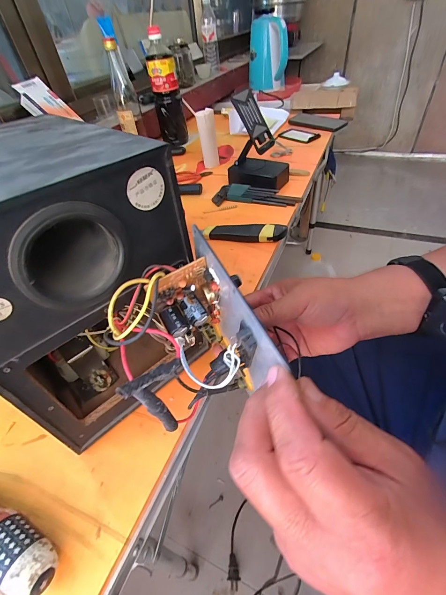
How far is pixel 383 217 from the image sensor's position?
55.36 inches

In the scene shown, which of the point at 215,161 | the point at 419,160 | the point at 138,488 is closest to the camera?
the point at 138,488

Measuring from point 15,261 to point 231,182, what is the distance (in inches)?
21.16

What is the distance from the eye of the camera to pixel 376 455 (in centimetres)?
13.9

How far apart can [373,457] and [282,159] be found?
73.0cm

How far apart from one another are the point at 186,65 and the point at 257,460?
1287 millimetres

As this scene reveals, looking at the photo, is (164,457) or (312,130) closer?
(164,457)

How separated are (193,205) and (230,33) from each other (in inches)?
61.86

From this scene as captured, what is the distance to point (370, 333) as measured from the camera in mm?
279

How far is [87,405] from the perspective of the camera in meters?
0.283

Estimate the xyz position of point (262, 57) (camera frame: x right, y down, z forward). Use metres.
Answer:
(0.160, -0.984, 1.164)

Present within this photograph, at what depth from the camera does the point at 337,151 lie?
1.888m

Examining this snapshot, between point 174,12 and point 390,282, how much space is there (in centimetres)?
162.8

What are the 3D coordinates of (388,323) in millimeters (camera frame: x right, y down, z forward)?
(160, 25, 274)

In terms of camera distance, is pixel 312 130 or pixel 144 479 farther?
pixel 312 130

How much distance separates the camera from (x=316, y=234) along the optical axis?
4.519 feet

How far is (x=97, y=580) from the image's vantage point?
202mm

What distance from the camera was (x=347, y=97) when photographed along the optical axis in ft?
2.997

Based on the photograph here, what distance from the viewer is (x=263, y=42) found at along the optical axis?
1.104 meters

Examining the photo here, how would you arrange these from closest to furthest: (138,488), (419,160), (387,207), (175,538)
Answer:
1. (138,488)
2. (175,538)
3. (387,207)
4. (419,160)

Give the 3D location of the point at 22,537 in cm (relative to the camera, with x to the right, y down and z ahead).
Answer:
(-13.9, 16.7, 19.7)

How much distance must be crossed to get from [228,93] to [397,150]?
4.150 ft

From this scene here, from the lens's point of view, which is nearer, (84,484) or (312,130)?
(84,484)
